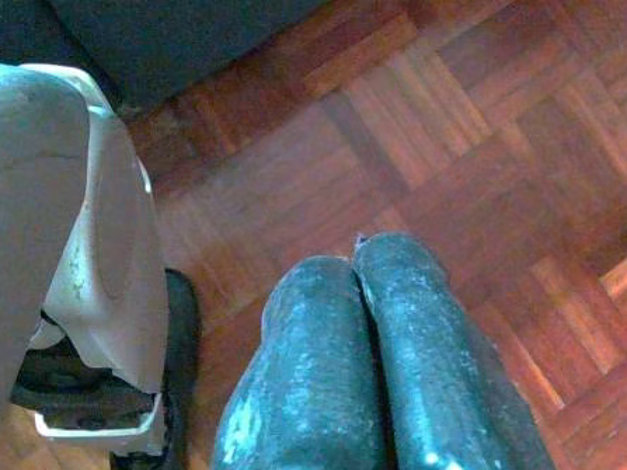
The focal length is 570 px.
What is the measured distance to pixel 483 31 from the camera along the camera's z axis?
25.72 inches

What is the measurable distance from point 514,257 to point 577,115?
189 mm

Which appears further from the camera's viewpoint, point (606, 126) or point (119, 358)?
point (606, 126)

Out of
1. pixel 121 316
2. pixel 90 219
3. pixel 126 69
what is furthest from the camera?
pixel 126 69

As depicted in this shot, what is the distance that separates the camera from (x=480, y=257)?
0.623 m

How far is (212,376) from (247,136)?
0.264 m

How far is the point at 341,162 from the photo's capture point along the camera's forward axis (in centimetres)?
63.2

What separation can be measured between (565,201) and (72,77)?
1.826 feet

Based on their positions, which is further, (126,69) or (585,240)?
(585,240)

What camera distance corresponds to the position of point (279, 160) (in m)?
0.631

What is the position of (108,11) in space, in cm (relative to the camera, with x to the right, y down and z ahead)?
(-15.1, -16.5, 42.4)

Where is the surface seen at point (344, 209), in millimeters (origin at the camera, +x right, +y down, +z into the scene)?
(35, -28, 627)

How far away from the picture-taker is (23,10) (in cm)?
38.9

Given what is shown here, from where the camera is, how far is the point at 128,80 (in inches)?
21.49

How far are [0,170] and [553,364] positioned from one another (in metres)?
0.602

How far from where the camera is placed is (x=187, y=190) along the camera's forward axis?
624 mm

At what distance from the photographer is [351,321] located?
6.9 centimetres

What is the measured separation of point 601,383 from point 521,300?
131 millimetres

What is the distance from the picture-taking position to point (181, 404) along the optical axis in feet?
1.825

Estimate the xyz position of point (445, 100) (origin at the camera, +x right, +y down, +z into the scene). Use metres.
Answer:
(0.153, -0.157, 0.643)

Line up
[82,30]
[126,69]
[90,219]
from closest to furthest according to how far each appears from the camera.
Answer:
[90,219], [82,30], [126,69]

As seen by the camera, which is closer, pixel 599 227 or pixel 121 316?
pixel 121 316

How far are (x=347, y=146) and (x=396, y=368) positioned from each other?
58.4 cm
